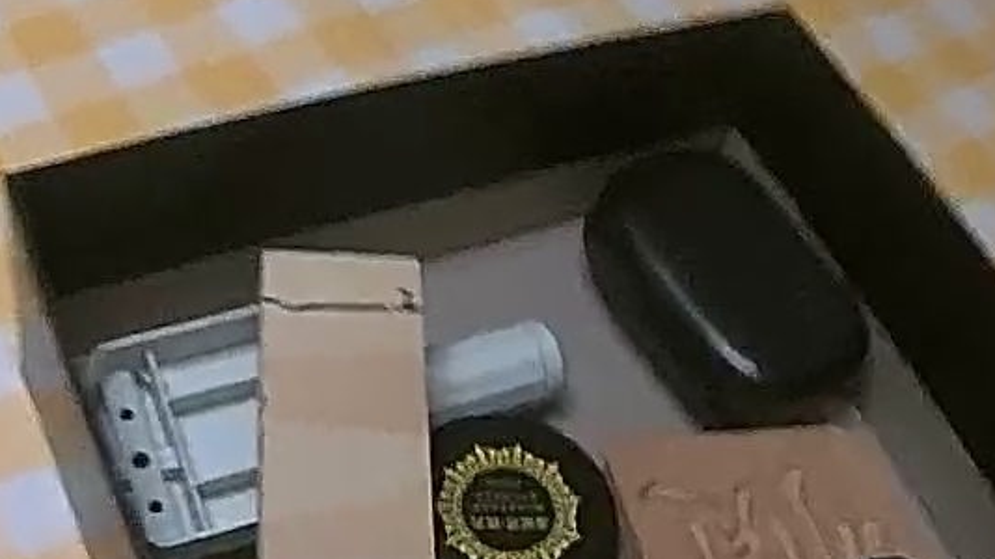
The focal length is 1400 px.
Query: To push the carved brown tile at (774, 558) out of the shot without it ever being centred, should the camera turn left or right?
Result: left
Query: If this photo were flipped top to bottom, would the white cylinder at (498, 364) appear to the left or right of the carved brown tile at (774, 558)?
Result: left
